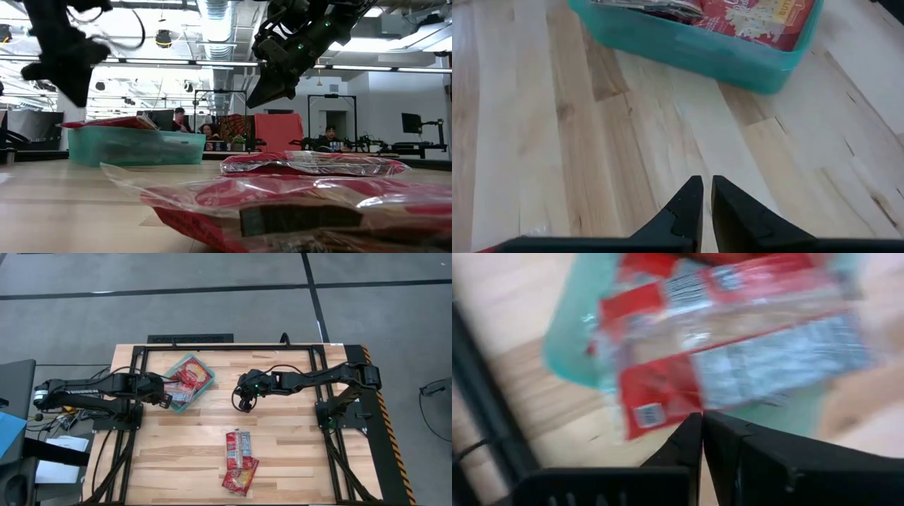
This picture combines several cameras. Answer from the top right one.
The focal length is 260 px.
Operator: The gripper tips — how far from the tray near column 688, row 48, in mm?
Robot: 186 millimetres
